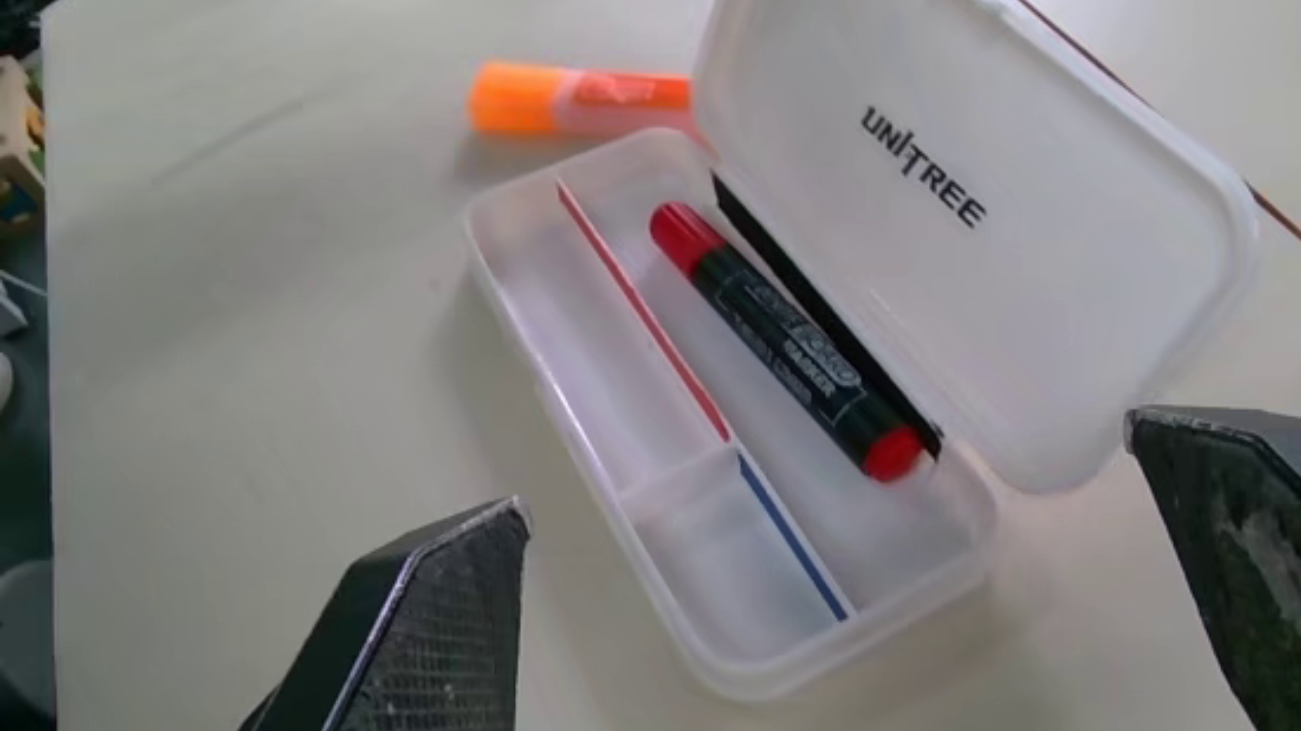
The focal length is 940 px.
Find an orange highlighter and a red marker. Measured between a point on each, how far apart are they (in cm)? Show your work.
Orange highlighter: at (516, 98), depth: about 34.6 cm
Red marker: at (859, 419), depth: about 25.1 cm
Gap across the image: about 17.0 cm
Depth gap = 34.6 - 25.1 = 9.5 cm
Straight-line distance = sqrt(gap across the image^2 + depth gap^2) = sqrt(17.0^2 + 9.5^2) = 19.5 cm
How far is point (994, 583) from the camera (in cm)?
24.7
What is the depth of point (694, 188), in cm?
33.0
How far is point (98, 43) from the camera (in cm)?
40.7
